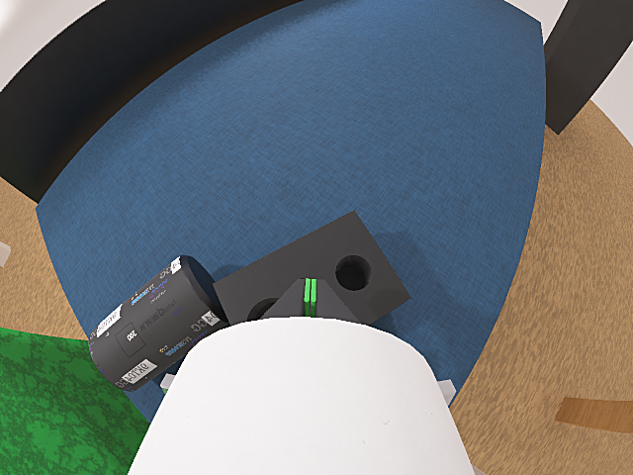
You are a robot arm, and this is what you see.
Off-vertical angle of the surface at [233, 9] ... 0°
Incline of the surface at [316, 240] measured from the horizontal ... 0°
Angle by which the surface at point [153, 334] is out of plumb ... 62°
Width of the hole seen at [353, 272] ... 2.5 centimetres
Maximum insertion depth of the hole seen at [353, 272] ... 3.3 centimetres
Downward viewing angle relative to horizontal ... 69°
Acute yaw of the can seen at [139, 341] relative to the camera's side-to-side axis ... 39°
